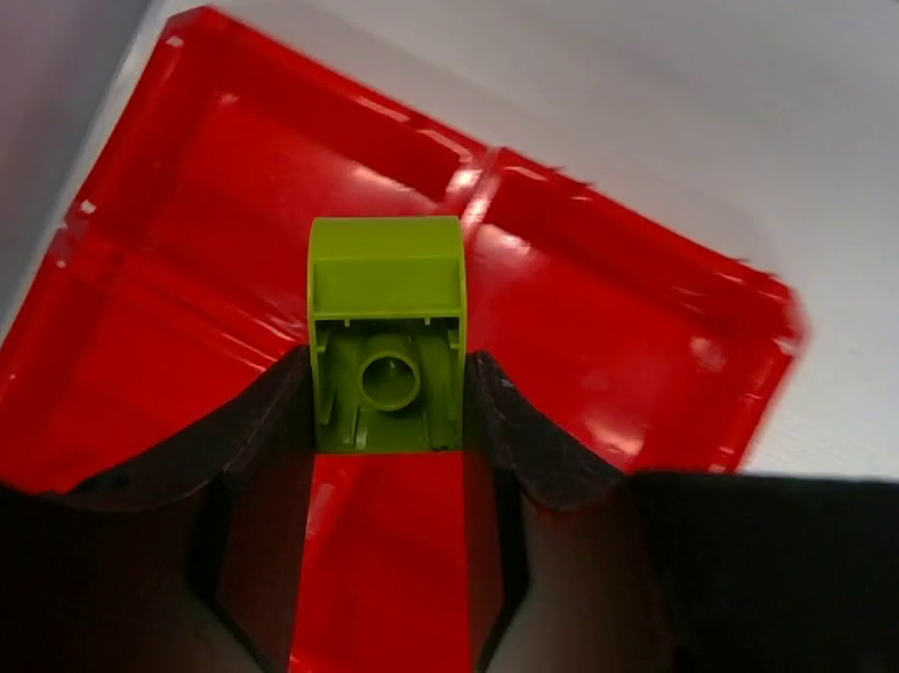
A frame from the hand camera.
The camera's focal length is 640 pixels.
Any idea how far the red tray at pixel (649, 342) is from the lime green lego at pixel (388, 276)? Report lengths in inches.
Answer:
Around 10.2 inches
So how far away from us is the red tray in this picture? Report lengths in inches.
Answer:
Around 13.6 inches
Before I go further, how long is the lime green lego? Report lengths in inches.
Answer:
Around 1.9 inches
Ignore everything else; how wide is the lime green lego? Report lengths in inches.
Answer:
Around 1.2 inches
